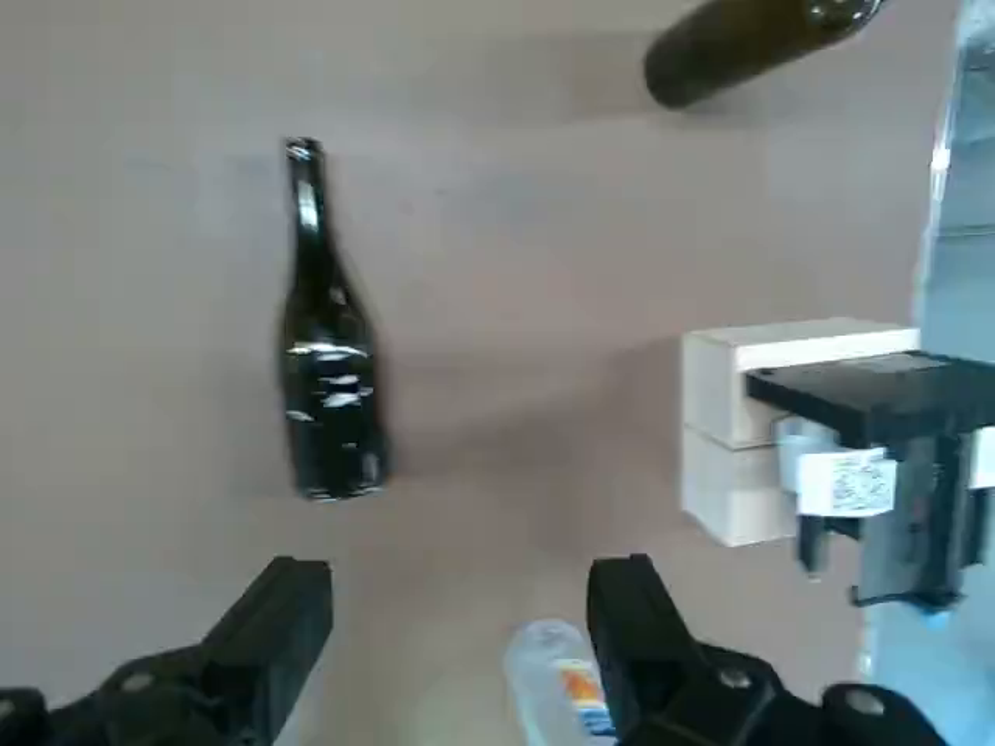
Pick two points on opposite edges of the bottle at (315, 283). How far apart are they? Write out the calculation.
Real size ≈ 29.1 cm
Endpoints: (296, 139), (345, 498)
Apparent size = √((345 - 296)² + (498 - 139)²) = 362 px
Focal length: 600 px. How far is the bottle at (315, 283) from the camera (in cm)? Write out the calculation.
Depth = focal length · real size / apparent size = 600 · 29.1 / 362 = 48.2 cm
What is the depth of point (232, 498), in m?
0.56
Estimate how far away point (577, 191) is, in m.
0.57
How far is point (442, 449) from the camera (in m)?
0.60
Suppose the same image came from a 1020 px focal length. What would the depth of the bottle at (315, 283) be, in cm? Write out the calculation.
Depth = focal length · real size / apparent size = 1020 · 29.1 / 362 = 82.0 cm
